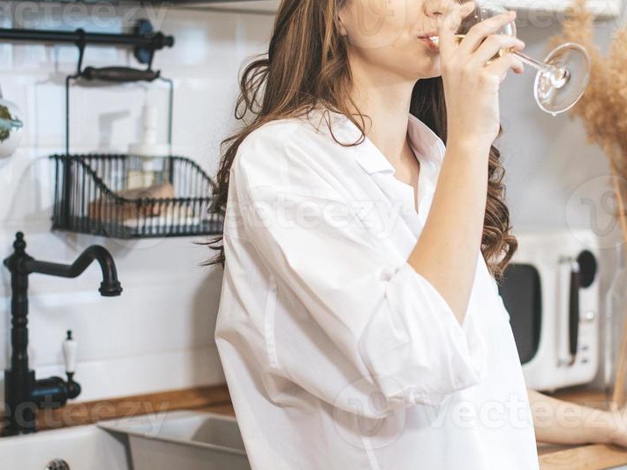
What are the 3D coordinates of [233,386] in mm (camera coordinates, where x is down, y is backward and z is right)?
(176, -1366, -92)

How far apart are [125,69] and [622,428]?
98 cm

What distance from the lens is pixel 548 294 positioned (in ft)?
6.86

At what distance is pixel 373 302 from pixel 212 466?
0.60 m

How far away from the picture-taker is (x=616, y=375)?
6.67 feet

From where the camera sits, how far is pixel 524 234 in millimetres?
2089

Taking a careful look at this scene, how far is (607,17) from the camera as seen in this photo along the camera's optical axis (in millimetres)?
2197

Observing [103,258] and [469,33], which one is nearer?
[469,33]

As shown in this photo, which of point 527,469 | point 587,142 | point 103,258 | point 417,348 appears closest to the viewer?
point 417,348

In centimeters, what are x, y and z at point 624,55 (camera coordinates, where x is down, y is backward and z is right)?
(-30, -193, 53)

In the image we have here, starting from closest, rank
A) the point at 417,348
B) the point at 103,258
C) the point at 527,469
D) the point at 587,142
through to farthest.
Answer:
the point at 417,348
the point at 527,469
the point at 103,258
the point at 587,142

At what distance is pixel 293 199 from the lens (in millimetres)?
1250

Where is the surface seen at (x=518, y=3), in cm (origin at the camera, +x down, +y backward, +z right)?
(-41, -203, 36)

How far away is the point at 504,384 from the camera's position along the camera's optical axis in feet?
4.56

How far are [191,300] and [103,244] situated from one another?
7.4 inches

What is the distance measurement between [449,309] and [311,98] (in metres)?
0.34

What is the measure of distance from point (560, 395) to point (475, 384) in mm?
986

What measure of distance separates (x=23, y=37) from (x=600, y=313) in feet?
3.79

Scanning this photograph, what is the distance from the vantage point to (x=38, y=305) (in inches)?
75.9

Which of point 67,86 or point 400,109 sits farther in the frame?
point 67,86

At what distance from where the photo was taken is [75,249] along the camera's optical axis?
1.97m

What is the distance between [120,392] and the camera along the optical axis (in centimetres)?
202

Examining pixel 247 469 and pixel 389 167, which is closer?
pixel 389 167
